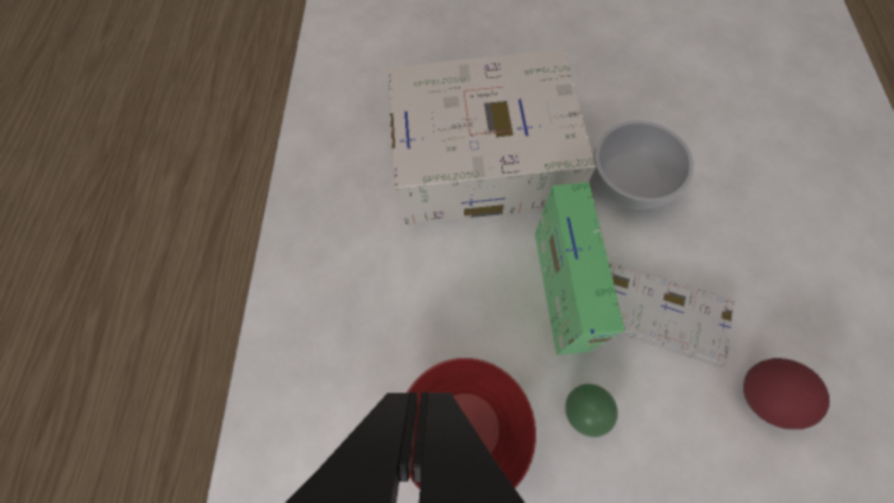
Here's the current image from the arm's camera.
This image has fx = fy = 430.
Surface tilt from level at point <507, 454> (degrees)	66°
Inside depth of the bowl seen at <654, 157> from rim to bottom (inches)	1.4 inches
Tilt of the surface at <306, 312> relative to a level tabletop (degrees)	0°
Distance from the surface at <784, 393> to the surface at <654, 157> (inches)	9.9 inches
